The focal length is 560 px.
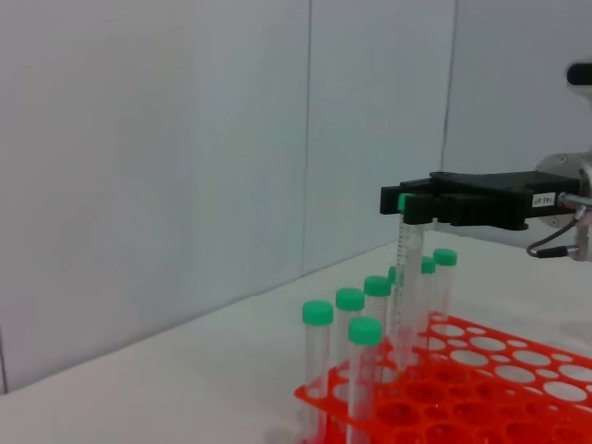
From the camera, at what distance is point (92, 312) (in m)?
0.524

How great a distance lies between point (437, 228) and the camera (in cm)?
101.4

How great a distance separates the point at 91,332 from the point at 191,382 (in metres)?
0.111

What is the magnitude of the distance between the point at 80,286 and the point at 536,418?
0.382 metres

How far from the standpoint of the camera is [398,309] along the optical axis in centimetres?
44.2

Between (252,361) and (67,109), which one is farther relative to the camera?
(252,361)

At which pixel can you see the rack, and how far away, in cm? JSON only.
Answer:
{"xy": [490, 375], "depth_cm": 42.9}

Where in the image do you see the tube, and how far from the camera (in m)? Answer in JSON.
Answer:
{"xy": [406, 278], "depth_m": 0.434}

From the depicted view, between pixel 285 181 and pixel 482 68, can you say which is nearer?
pixel 285 181

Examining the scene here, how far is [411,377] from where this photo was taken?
0.423 m

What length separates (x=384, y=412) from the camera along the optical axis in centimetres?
37.8

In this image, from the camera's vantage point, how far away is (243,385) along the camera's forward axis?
49.3 cm

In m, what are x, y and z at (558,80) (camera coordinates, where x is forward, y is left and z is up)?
(0.838, -0.395, 0.211)

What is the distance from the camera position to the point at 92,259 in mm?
513

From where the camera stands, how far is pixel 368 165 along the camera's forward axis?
2.683 ft

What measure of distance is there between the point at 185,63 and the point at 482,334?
36.9 cm

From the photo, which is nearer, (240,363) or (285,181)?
(240,363)

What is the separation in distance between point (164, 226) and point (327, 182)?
0.265 metres

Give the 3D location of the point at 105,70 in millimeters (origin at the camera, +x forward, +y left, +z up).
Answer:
(483, 156, 131)
